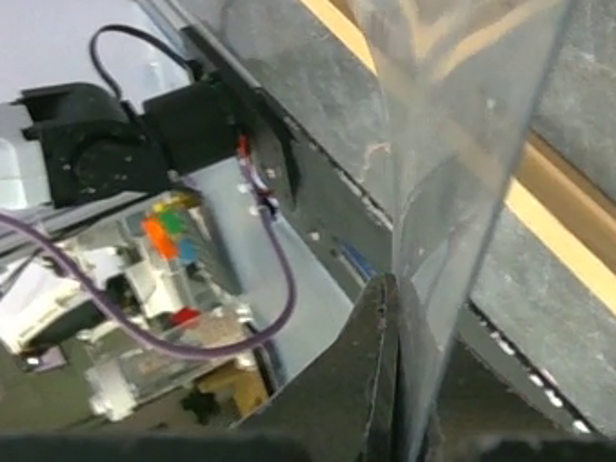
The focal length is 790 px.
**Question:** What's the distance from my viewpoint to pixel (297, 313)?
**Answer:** It's about 28.5 inches away.

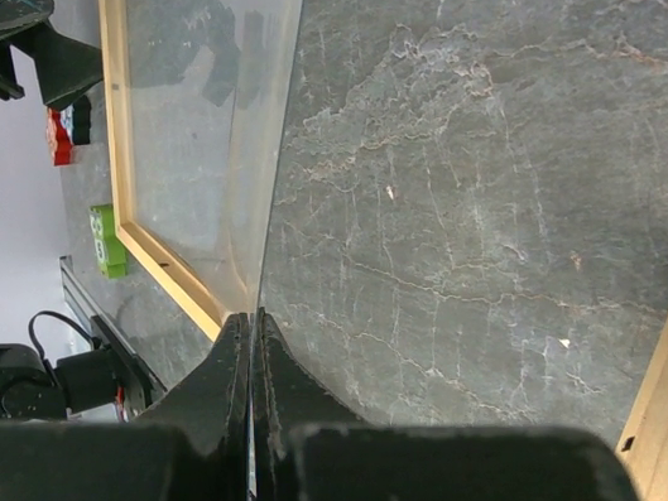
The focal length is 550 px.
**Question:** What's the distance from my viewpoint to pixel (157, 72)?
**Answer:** It's about 14.5 inches away.

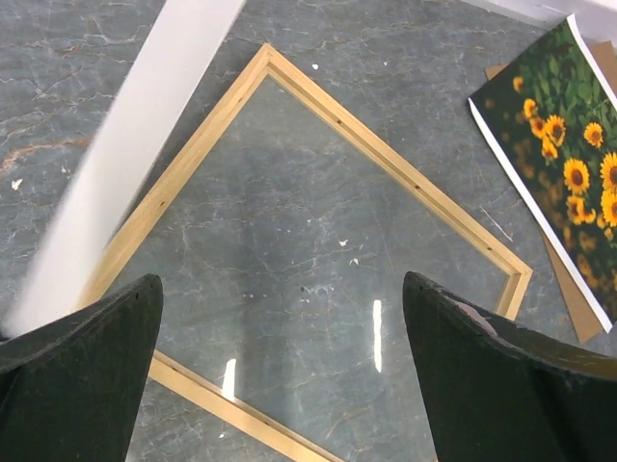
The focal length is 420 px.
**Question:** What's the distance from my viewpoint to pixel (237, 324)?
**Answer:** It's about 15.8 inches away.

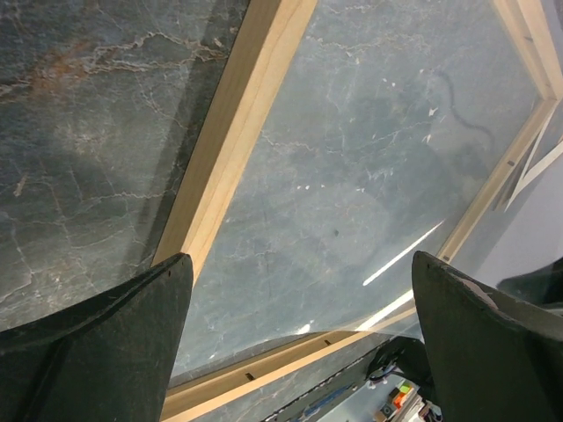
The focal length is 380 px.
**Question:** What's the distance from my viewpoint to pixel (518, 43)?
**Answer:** It's about 11.5 inches away.

